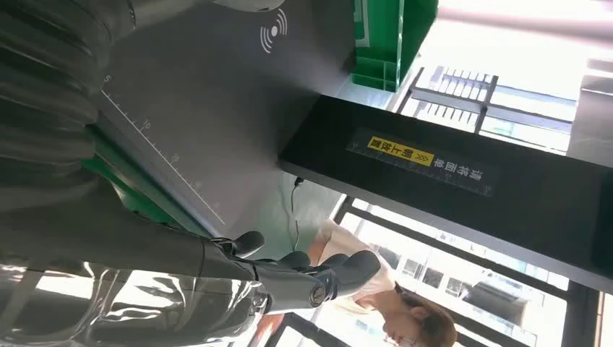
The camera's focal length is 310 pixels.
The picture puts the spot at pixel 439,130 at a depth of 452mm.
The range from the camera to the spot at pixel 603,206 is 358mm.
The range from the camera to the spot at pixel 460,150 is 430mm.
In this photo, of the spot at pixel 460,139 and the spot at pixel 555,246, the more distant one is the spot at pixel 460,139.
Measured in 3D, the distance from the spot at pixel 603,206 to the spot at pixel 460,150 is 165mm.
